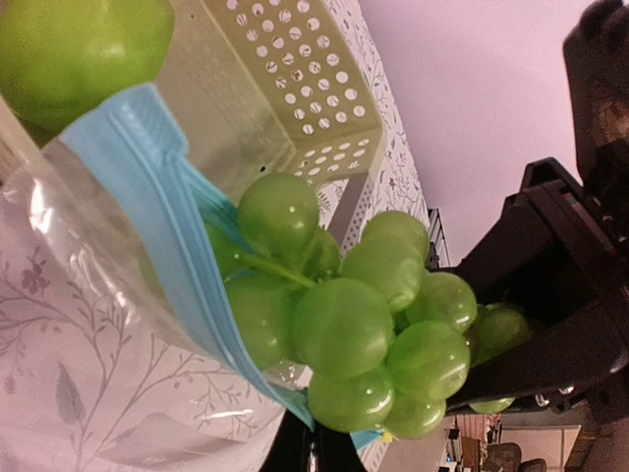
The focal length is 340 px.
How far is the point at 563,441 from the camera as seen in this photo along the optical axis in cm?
227.8

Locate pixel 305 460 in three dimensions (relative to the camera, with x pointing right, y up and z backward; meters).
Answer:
(-0.001, -0.049, -0.060)

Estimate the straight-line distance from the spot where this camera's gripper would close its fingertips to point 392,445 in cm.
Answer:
40.6

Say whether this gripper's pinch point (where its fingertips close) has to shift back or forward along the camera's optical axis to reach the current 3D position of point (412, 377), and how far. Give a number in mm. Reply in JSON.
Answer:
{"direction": "back", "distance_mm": 24}

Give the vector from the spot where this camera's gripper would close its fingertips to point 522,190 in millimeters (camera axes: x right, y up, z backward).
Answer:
(78, 67, -13)

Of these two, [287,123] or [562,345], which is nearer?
[562,345]

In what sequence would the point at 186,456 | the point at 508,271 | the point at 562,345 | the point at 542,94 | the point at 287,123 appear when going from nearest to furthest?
the point at 562,345 → the point at 508,271 → the point at 186,456 → the point at 287,123 → the point at 542,94

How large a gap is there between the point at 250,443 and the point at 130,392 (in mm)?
103

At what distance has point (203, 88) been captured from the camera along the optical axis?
208mm

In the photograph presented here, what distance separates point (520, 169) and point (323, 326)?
676 mm

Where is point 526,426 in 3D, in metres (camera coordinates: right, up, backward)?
(2.366, -2.146, -2.742)

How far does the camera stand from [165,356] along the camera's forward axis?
0.542 ft

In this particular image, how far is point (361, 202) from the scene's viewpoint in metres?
0.195

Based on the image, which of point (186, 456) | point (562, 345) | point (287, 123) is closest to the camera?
point (562, 345)

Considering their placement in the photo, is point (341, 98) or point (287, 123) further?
point (287, 123)

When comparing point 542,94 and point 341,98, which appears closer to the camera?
point 341,98

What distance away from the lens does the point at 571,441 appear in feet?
7.306

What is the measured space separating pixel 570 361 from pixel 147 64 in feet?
0.546

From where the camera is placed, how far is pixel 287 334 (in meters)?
0.075

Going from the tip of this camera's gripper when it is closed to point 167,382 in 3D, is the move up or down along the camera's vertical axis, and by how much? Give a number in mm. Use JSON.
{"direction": "down", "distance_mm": 32}

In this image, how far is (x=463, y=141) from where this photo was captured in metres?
0.596

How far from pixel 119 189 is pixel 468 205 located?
71.6 centimetres

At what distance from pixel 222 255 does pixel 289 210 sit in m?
0.021

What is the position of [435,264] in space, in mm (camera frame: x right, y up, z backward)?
(237, -62, -607)

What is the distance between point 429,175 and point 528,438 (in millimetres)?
3590

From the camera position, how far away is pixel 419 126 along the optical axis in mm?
613

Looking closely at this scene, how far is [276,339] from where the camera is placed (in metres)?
0.074
